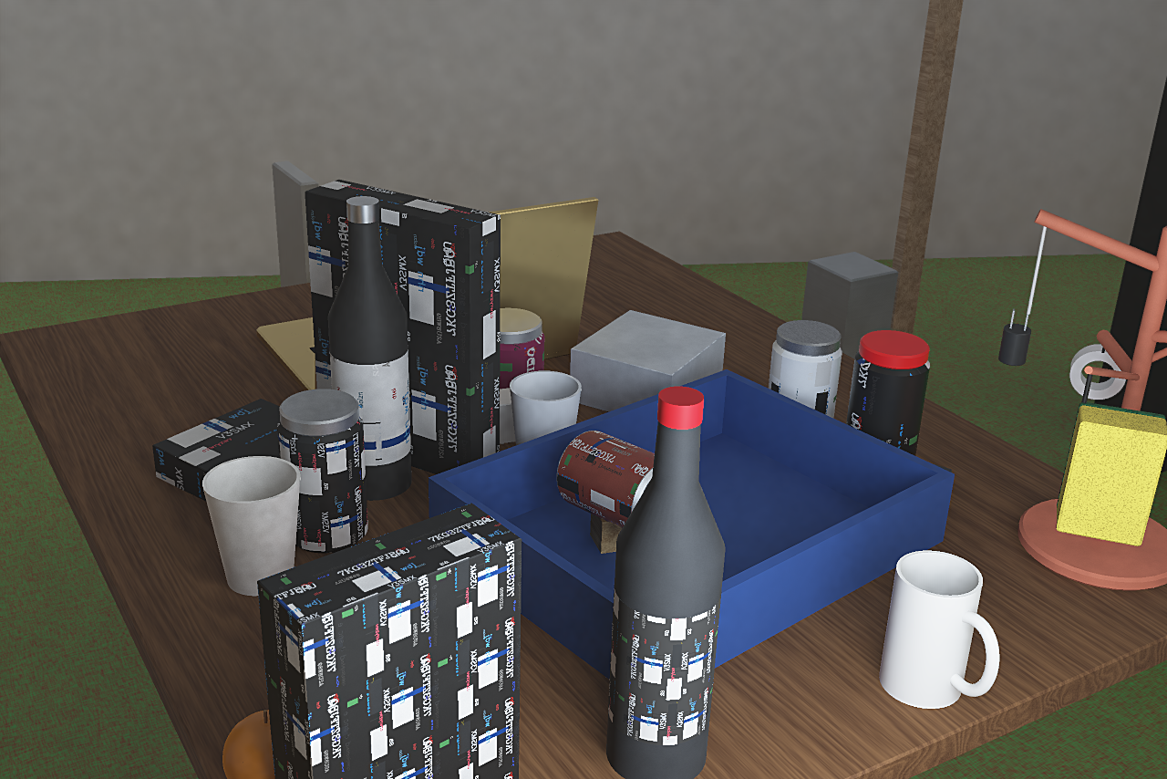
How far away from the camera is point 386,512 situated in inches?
51.11

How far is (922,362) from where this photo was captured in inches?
52.03

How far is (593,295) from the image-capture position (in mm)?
1848

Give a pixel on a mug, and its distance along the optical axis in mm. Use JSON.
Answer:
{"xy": [934, 631], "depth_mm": 1019}

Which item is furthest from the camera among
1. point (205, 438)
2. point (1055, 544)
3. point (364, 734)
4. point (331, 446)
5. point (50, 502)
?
point (50, 502)

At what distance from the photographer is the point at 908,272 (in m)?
3.18

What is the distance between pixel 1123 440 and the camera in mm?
1017

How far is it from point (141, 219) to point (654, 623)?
3156 millimetres

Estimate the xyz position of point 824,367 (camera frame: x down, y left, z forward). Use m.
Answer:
(-0.024, -0.259, 1.406)

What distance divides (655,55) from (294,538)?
9.259 feet

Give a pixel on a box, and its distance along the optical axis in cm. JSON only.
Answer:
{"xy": [438, 305], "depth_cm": 128.3}

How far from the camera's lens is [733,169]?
391.6 cm

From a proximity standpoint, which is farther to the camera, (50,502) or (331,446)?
(50,502)

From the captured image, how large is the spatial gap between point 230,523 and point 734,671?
446 mm

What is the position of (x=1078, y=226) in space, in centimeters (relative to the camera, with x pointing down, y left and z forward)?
(-14.4, -43.9, 116.1)

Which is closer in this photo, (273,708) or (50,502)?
(273,708)

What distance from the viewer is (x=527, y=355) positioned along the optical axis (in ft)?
4.77

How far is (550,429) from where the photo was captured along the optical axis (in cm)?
131.4

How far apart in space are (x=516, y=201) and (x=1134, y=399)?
2.80 meters
